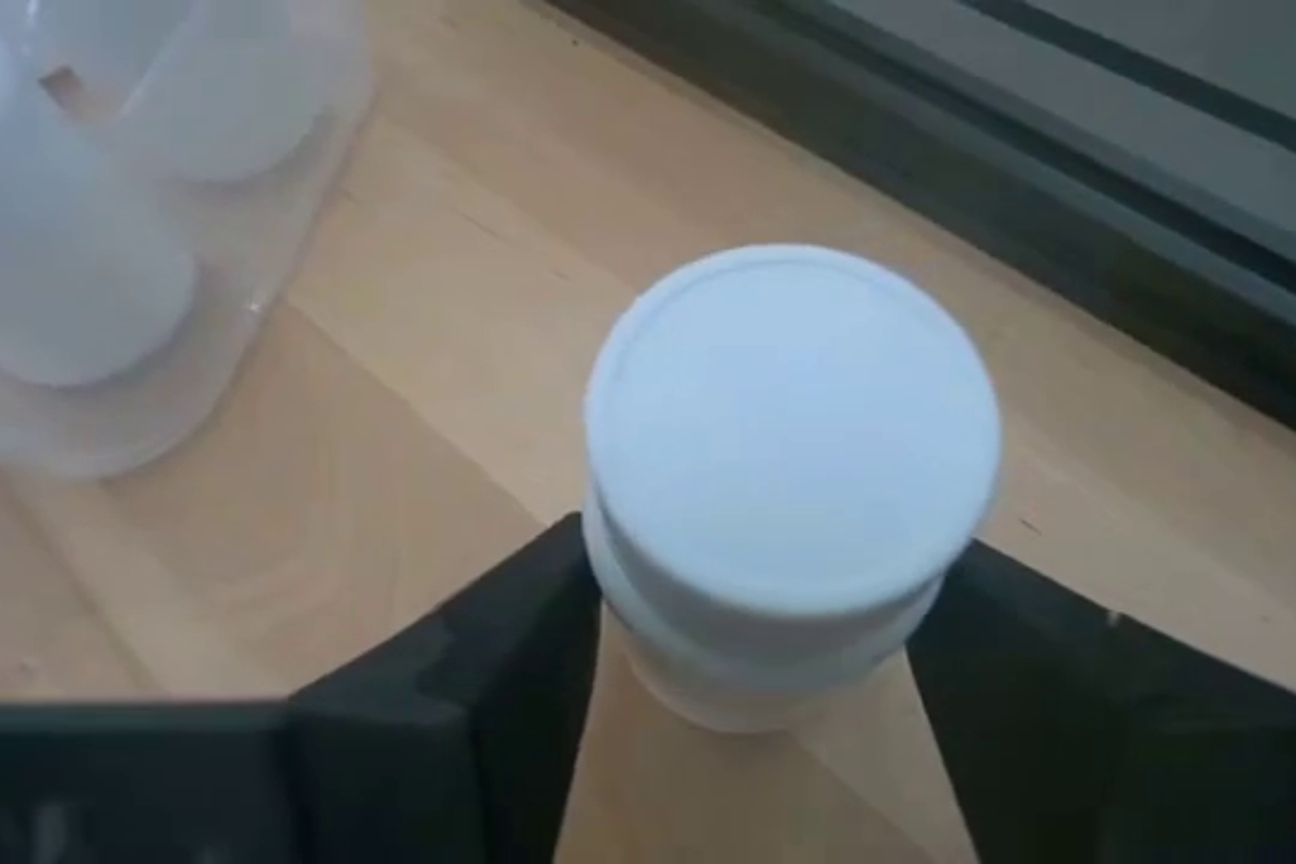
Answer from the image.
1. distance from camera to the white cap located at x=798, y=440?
73 mm
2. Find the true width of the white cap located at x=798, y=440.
37 mm
